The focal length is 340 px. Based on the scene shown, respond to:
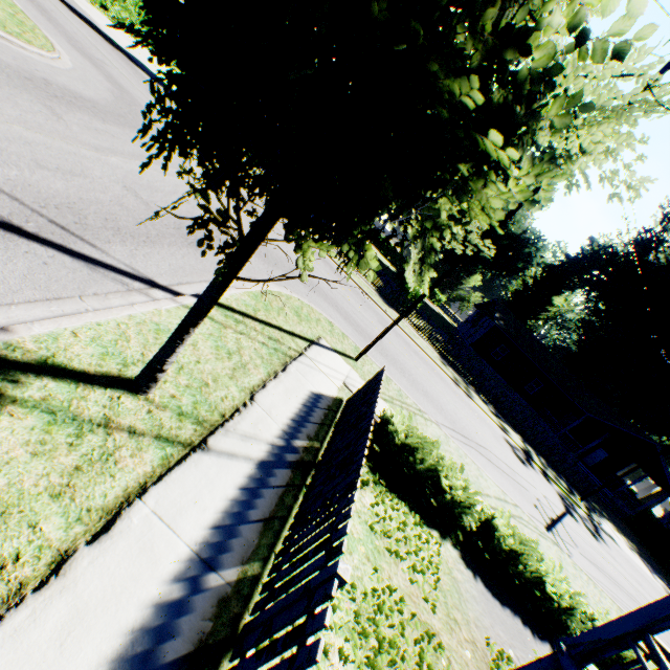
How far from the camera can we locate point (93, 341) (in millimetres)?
3857

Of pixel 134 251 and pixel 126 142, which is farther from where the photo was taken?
pixel 126 142

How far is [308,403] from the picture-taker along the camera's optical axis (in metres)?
6.24

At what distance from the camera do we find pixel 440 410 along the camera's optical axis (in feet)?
42.2

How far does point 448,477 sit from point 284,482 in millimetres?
4116

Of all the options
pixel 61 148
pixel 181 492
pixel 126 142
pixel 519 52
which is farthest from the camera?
pixel 126 142

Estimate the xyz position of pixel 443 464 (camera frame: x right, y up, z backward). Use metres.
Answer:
(2.14, -2.55, -6.61)

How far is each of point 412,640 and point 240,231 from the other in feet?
17.1

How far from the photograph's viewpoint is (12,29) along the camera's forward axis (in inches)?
354

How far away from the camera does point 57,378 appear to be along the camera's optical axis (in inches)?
128

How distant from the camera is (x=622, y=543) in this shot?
2094 centimetres

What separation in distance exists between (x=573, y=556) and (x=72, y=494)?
1529cm

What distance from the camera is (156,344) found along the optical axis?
14.9ft

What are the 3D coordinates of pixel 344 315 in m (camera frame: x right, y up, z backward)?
(0.38, 0.74, -12.79)

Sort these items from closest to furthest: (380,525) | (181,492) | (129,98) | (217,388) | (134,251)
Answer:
(181,492) → (217,388) → (380,525) → (134,251) → (129,98)

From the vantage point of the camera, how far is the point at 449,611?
5078 millimetres

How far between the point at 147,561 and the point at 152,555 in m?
0.06

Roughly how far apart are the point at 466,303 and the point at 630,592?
6199 centimetres

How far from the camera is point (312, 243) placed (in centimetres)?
260

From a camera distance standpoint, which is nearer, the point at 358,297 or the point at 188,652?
the point at 188,652

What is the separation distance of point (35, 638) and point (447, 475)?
660 centimetres

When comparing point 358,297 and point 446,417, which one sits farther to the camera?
point 358,297

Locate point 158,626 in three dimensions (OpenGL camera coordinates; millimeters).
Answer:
(-1317, -2177, -2502)
